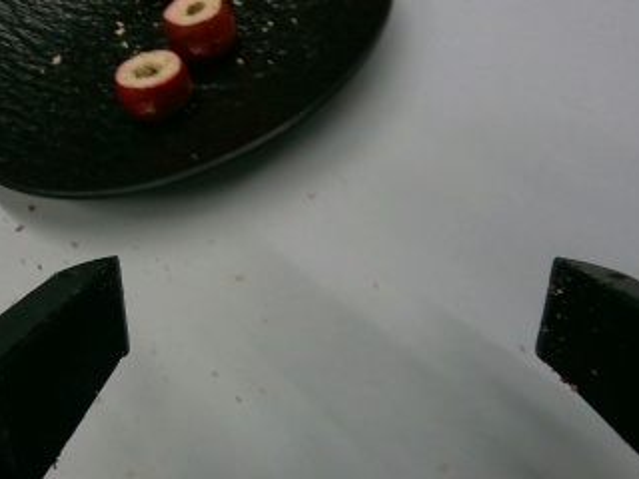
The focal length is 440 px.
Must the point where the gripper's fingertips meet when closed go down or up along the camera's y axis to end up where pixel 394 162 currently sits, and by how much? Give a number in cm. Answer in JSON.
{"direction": "up", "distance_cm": 3.5}

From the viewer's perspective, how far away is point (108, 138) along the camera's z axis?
6.67 inches

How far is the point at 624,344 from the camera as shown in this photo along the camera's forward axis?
0.073 meters

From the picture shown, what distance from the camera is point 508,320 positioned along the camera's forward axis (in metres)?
0.128

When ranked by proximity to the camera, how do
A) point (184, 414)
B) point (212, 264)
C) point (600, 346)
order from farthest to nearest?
point (212, 264), point (184, 414), point (600, 346)

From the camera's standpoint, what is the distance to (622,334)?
0.074 m

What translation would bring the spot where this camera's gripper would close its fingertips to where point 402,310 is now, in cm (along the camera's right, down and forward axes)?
(2.4, 1.5, 2.0)

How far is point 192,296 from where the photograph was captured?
144mm

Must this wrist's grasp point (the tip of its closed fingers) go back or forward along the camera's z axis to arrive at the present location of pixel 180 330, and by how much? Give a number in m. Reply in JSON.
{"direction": "forward", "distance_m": 0.025}

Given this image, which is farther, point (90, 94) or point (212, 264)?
point (90, 94)

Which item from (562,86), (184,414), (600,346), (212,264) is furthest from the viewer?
(562,86)

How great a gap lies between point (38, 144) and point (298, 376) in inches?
5.50

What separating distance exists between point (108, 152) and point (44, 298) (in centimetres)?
10.9

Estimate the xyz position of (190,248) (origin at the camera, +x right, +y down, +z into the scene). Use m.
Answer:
(-0.046, 0.003, 0.153)

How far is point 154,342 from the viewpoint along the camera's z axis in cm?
13.7

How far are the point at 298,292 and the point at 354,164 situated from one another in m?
0.054

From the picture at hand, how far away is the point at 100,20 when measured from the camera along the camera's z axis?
0.715 ft

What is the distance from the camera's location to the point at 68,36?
21.3 cm

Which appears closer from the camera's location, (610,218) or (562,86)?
(610,218)

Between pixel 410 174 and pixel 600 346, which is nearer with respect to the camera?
pixel 600 346

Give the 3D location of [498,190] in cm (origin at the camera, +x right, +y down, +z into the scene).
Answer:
(6.0, -1.7, 15.0)

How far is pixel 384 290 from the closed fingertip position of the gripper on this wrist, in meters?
0.032

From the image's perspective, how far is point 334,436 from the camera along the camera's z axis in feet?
0.386

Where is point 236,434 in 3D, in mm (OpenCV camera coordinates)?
(-23, 55, 120)

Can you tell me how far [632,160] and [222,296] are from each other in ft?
0.469

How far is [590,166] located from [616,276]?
0.283ft

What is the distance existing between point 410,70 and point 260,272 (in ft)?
0.355
